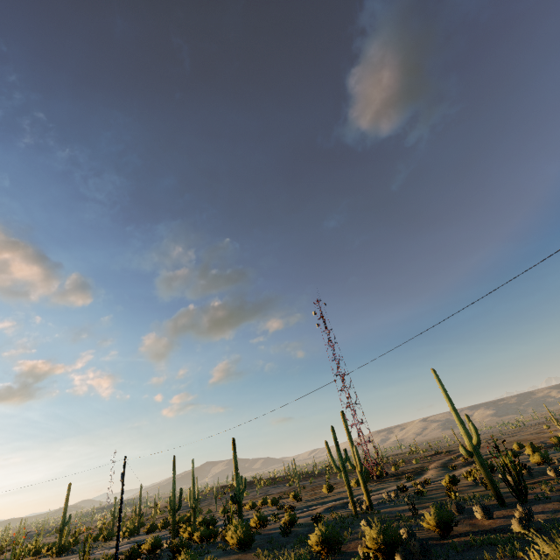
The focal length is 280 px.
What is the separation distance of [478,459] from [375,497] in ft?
72.6

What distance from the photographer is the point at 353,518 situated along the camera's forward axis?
26703 mm

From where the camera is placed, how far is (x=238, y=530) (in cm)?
2452

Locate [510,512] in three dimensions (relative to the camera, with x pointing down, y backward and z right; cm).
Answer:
(1611, -1942, 1599)

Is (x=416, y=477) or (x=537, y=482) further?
(x=416, y=477)

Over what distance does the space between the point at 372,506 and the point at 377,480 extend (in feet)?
166

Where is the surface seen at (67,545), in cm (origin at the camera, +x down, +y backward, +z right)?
(4748, -5006, -3794)

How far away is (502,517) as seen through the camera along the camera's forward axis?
18703 mm

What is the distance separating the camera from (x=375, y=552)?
15875mm

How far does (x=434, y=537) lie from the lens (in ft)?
57.6

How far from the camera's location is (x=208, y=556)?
22.8m

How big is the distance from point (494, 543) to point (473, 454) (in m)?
10.5

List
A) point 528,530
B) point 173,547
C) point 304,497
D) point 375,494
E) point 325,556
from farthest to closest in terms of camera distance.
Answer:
point 304,497, point 375,494, point 173,547, point 325,556, point 528,530

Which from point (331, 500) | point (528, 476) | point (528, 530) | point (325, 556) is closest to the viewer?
point (528, 530)

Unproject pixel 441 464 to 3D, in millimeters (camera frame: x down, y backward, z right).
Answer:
(50446, -76688, 44215)

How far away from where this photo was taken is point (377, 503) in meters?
32.4

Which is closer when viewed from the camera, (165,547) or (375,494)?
(165,547)

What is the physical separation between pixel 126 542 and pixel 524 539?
196 feet

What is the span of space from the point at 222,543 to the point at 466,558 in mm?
25199

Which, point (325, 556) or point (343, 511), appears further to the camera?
point (343, 511)

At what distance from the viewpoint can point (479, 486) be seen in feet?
104

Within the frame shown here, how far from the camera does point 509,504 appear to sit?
2150 centimetres

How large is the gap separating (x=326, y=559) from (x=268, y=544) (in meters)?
10.6
